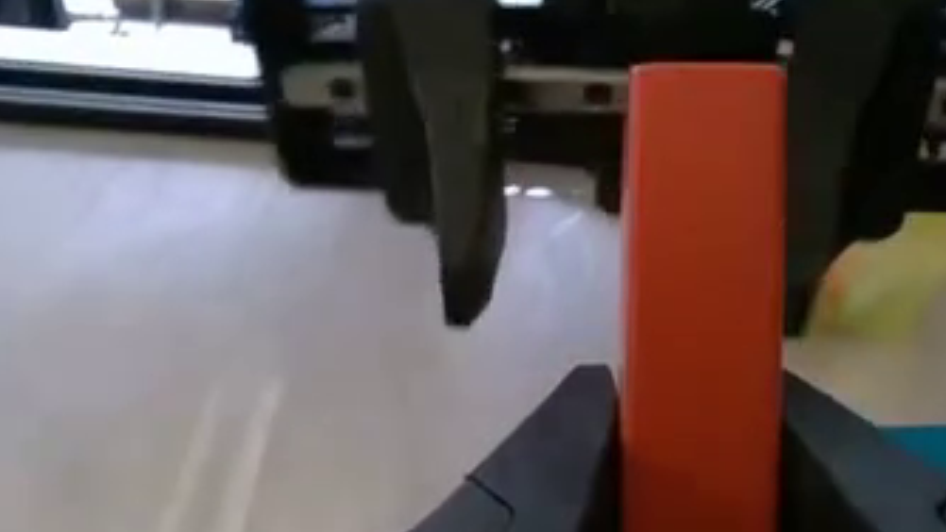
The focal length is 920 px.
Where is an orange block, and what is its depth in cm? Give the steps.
Position in the image: (709, 108)
Edges: (623, 391), (779, 394)
Span in pixels = sqrt((779 - 623)^2 + (394 - 391)^2) = 156 px
Physical span ≈ 1.4 cm
Depth = focal length * physical span / span in pixels = 920 * 1.4 / 156 = 8.3 cm
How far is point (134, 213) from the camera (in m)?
0.55
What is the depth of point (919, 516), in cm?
6.8
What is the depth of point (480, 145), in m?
0.18
